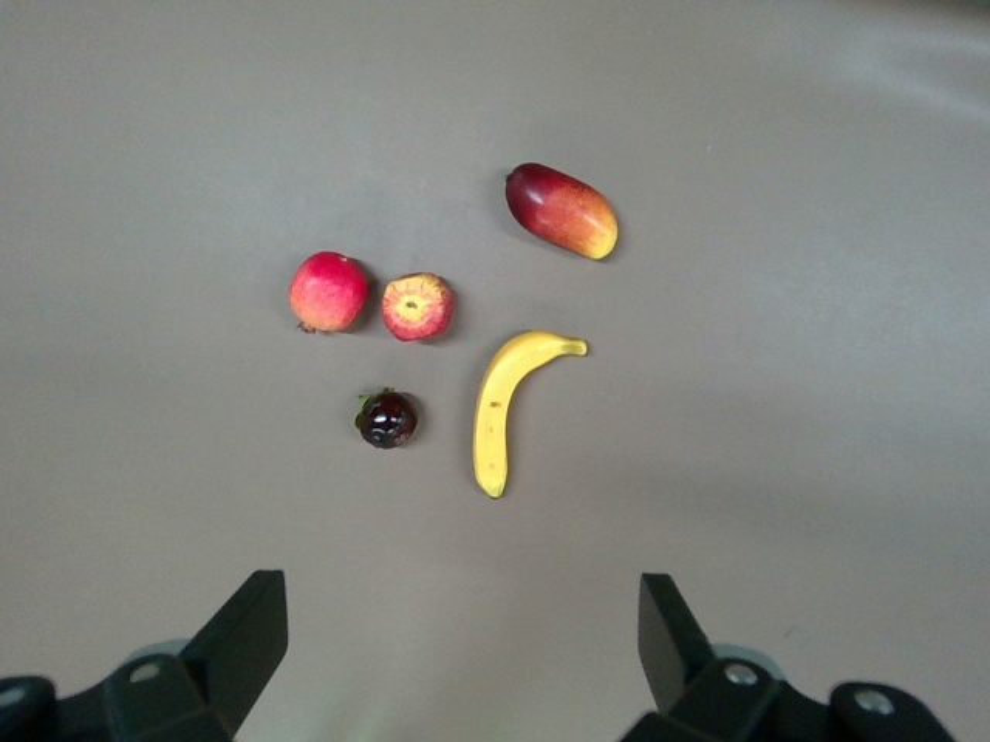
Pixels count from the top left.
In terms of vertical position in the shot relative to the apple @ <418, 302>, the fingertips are further down.
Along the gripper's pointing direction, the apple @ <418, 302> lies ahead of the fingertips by 42.5 cm.
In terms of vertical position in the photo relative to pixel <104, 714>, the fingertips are further up.
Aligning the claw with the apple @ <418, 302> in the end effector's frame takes 6.9 cm to the left and 9.8 cm up.
